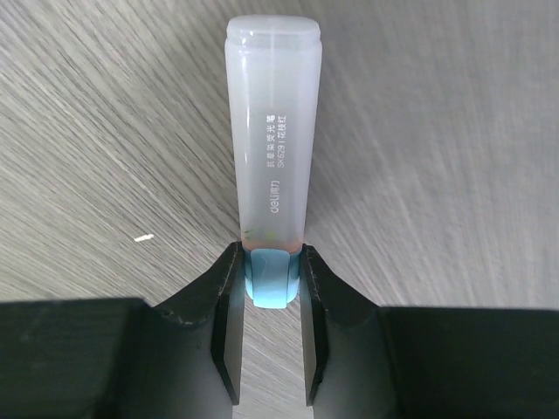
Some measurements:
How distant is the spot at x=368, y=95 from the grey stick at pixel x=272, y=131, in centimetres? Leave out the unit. 4.5
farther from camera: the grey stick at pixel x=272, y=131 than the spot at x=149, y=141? No
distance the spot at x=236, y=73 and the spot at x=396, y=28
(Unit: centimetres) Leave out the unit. 5.6
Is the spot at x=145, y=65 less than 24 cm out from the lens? Yes
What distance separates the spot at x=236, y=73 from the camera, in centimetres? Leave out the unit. 8.7
